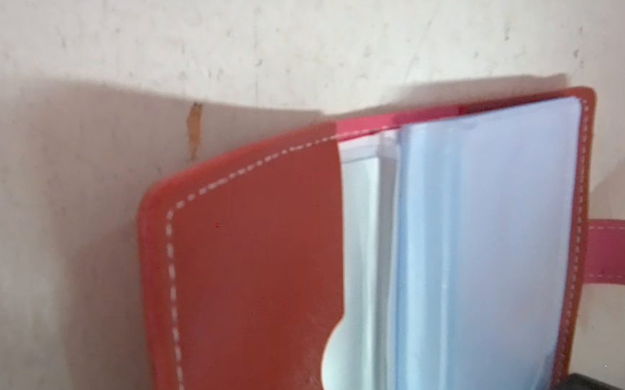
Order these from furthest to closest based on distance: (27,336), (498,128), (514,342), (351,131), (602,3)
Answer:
(602,3) → (514,342) → (498,128) → (351,131) → (27,336)

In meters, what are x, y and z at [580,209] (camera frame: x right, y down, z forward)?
(0.075, 0.004, 0.166)

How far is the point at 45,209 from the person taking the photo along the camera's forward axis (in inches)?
2.78

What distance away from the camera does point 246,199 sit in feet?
0.285

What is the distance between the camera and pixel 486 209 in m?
0.130

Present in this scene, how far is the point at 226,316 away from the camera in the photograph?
8.7 centimetres

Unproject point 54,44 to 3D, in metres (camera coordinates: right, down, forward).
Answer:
(-0.039, -0.022, 0.068)

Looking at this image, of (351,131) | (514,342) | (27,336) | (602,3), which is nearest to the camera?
(27,336)

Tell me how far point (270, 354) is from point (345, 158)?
0.041 meters

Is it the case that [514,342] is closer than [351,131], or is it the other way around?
[351,131]

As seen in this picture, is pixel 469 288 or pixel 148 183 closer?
pixel 148 183

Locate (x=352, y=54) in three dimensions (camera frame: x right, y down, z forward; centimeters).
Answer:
(0.7, -2.8, 10.9)

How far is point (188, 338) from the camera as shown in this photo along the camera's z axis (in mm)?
81

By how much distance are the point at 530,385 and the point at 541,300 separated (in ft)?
0.082

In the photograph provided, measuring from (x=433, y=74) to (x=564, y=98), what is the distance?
4.6cm

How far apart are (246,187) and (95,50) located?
33mm

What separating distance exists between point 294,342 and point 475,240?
5.3 cm

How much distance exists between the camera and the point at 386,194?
11.4 cm

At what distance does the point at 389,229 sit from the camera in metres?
0.116

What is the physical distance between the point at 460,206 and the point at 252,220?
0.181 ft

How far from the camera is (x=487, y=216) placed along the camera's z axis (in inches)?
5.16

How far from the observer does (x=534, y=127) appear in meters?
0.140

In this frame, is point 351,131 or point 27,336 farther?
point 351,131
